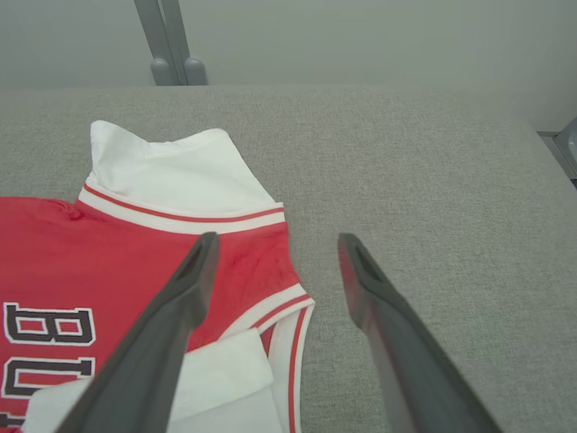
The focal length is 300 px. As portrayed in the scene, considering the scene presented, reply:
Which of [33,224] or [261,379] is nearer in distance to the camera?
[261,379]

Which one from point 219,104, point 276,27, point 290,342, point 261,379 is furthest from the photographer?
point 276,27

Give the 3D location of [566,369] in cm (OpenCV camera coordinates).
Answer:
(19.7, 10.8, 21.5)

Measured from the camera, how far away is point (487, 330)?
0.22 metres

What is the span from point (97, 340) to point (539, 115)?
100.1cm

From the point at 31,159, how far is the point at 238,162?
19.6 centimetres

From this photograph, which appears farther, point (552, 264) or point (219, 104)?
point (219, 104)

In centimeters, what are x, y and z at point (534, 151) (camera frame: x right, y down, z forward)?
(27.4, -7.2, 34.3)

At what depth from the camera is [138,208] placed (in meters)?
0.22

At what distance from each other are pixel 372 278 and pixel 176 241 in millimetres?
174

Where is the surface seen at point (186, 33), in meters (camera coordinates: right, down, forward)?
(-0.190, -0.342, 0.537)

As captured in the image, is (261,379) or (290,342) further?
(290,342)

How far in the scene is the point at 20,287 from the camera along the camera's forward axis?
195mm

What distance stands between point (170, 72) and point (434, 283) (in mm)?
621

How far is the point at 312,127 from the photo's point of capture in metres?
0.32

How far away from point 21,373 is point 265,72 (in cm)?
61.1

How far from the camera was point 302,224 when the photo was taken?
24.8 cm

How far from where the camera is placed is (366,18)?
0.54 m

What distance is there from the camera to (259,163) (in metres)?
0.28

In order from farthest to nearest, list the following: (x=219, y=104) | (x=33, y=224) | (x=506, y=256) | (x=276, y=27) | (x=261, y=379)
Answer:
(x=276, y=27), (x=219, y=104), (x=506, y=256), (x=33, y=224), (x=261, y=379)

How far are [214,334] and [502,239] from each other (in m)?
0.25

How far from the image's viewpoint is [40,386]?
169 millimetres

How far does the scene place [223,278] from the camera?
0.696ft
